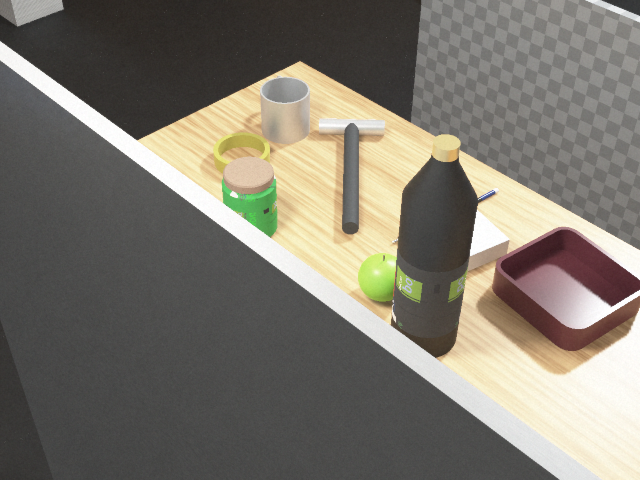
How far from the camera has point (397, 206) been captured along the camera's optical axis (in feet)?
4.597

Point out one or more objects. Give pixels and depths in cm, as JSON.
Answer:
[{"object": "bottle", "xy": [434, 249], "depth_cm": 104.5}, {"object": "jar", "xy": [252, 192], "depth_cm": 127.0}]

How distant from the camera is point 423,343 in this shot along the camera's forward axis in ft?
3.783

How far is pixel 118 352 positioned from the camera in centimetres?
113.5

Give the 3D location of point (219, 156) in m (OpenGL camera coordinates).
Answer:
(-0.161, 0.134, -1.454)

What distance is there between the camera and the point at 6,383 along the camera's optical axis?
219.1cm

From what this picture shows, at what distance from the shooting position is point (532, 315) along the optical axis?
1208mm

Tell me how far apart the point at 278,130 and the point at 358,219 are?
24.8cm

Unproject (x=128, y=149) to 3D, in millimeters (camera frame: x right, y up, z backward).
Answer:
(-179, 84, -847)

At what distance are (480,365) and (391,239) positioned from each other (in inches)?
10.29

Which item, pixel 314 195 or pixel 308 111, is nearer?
pixel 314 195

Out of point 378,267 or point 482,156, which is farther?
point 482,156

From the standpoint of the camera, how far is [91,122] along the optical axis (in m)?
0.879

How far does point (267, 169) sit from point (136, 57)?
7.195 feet

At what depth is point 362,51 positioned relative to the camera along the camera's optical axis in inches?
132.61

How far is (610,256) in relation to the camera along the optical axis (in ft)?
4.126

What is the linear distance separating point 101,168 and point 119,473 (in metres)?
0.683

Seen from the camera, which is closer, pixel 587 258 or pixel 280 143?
pixel 587 258
